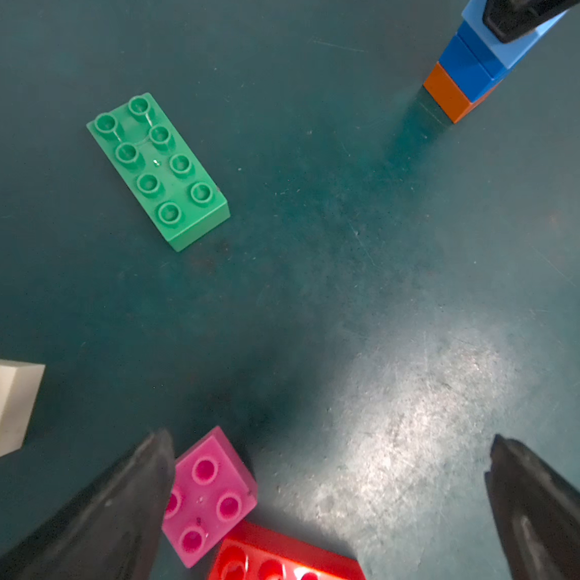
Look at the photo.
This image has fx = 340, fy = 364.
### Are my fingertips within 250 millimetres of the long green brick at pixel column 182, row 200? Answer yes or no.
yes

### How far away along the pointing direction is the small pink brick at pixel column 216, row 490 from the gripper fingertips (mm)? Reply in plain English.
19 millimetres more.

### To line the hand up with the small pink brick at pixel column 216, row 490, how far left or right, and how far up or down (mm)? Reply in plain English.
Approximately 45 millimetres left and 44 millimetres down.

